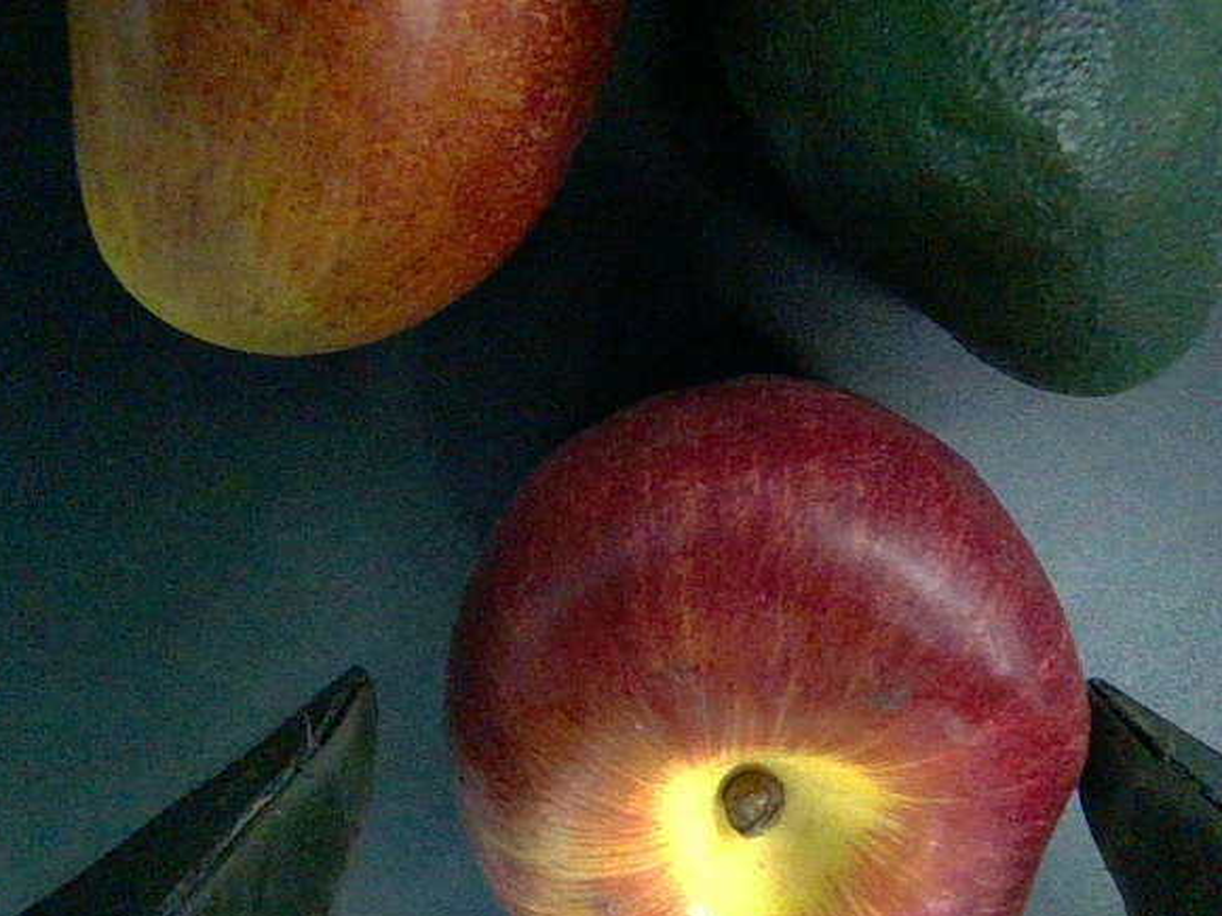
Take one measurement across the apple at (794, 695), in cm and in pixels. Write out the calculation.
True size ≈ 6.7 cm
Edges: (448, 695), (1083, 695)
Size in the image = 1083 - 448 = 635 px
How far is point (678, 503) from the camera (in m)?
0.082
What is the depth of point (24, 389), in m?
0.141
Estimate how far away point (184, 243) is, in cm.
8.8
